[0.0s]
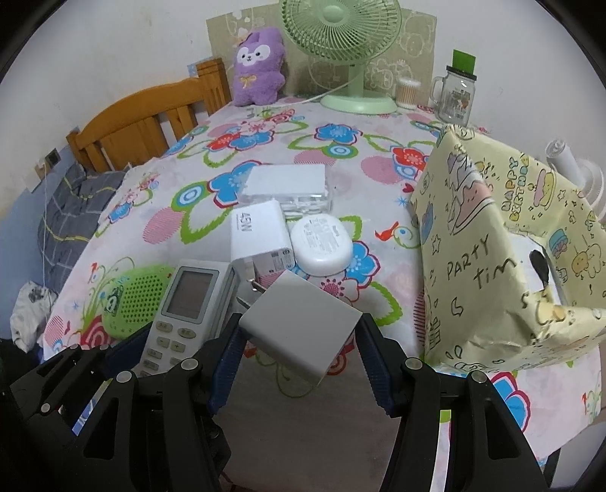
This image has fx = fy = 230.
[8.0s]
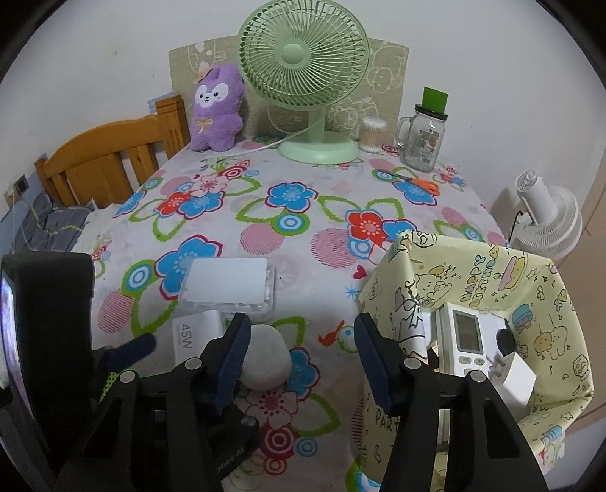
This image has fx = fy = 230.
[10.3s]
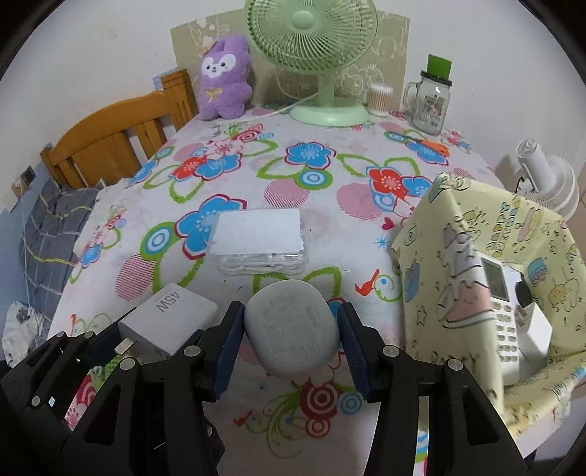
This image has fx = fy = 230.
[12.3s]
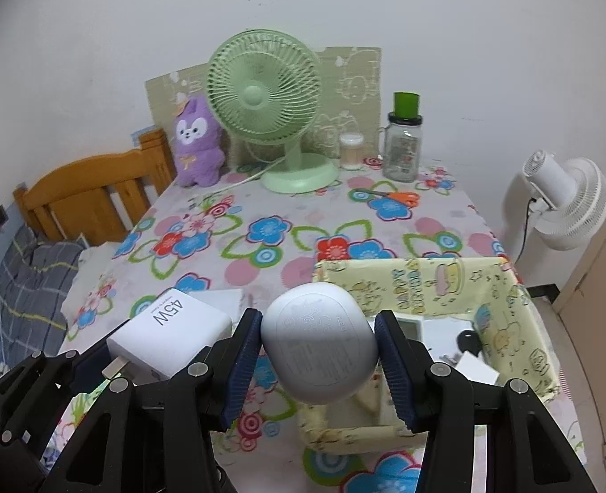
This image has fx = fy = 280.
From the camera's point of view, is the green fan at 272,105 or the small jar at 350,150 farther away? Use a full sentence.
Given the small jar at 350,150 and the green fan at 272,105, the farther one from the lens is the small jar.
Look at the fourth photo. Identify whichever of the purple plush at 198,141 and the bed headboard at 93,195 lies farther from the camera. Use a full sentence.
Of the purple plush at 198,141 and the bed headboard at 93,195, the one with the larger depth is the bed headboard.
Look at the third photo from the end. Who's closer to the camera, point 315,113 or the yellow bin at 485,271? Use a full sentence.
Of point 315,113 and the yellow bin at 485,271, the shallower in depth is the yellow bin at 485,271.
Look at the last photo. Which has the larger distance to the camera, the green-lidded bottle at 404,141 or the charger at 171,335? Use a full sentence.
Checking the green-lidded bottle at 404,141 against the charger at 171,335, the farther from the camera turns out to be the green-lidded bottle.
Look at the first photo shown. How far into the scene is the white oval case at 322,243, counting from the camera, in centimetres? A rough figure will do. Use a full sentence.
The camera sees the white oval case at 322,243 at a depth of 17 centimetres.
